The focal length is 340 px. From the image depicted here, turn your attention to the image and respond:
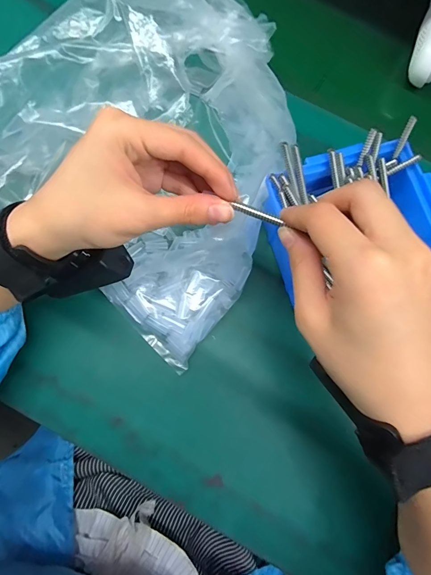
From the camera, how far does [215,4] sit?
28.2 centimetres

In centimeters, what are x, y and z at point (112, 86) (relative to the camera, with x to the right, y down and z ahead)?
(-9.2, -18.0, 30.3)

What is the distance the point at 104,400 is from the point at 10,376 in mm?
82

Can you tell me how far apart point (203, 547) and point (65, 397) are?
26.6 cm

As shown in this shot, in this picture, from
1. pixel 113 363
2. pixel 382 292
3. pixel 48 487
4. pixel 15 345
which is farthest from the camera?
pixel 48 487

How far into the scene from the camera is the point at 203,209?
20.3 cm

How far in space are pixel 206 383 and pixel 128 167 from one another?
19.2cm

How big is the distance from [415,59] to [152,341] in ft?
1.26

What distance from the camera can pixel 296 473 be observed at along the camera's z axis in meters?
0.28

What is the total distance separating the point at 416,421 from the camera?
15.4 cm

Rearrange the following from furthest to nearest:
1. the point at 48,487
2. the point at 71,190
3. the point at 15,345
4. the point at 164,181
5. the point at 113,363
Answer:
the point at 48,487 > the point at 113,363 > the point at 15,345 > the point at 164,181 > the point at 71,190

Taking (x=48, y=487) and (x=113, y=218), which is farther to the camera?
(x=48, y=487)

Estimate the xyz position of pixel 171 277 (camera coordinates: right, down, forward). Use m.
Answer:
(-0.038, -0.008, 0.291)

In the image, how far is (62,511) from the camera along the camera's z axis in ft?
1.21

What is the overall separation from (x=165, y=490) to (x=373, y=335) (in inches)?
8.66

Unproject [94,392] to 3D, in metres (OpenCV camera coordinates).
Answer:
(-0.103, 0.090, 0.290)

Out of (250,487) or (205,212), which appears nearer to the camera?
(205,212)

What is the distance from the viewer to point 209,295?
279 mm

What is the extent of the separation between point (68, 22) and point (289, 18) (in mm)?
282

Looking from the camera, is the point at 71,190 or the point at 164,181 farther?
the point at 164,181

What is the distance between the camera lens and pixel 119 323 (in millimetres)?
308

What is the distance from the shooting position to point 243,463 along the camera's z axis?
0.28 m

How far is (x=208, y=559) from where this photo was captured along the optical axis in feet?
1.29
